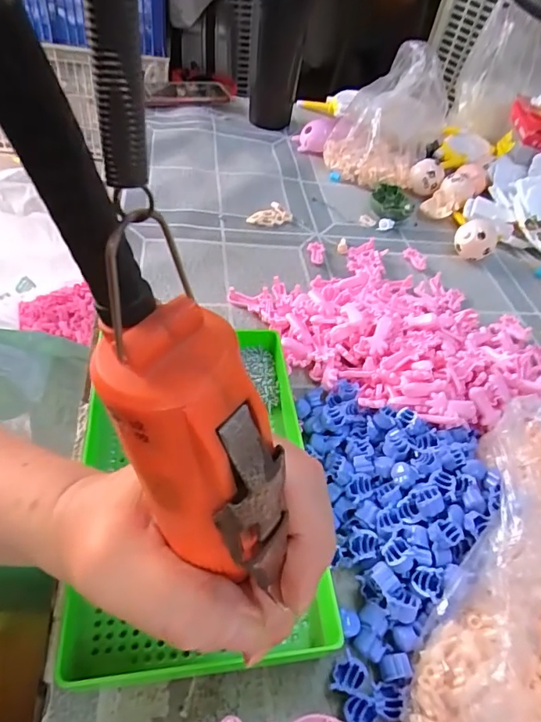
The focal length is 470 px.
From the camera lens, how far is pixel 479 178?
683mm

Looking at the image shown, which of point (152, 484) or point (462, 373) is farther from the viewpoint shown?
point (462, 373)

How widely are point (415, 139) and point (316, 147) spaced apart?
150mm

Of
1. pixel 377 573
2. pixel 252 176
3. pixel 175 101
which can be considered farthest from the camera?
pixel 175 101

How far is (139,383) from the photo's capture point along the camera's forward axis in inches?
3.77

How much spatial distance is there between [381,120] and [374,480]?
21.63 inches

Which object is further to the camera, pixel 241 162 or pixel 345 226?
pixel 241 162

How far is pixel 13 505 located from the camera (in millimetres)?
201

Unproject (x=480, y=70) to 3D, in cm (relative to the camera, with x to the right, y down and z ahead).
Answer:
(34.4, -47.5, 77.8)

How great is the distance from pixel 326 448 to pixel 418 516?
0.082 metres

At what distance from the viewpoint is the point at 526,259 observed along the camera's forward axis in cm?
61.5

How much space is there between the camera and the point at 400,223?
2.077 feet

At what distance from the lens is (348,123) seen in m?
0.696

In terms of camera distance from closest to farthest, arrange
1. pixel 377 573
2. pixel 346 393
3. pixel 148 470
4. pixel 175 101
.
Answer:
pixel 148 470 → pixel 377 573 → pixel 346 393 → pixel 175 101

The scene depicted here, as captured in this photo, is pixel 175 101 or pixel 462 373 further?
pixel 175 101

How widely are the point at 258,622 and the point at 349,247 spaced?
49.0cm

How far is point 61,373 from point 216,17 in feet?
6.047

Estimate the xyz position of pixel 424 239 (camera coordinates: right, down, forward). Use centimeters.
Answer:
(20.5, -16.1, 63.0)

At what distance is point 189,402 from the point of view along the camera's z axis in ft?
0.312

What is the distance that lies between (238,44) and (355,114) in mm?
1643

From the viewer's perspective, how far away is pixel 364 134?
68.9cm

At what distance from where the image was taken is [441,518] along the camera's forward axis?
1.023 feet

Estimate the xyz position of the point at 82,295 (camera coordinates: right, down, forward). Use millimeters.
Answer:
(-433, -150, 1095)
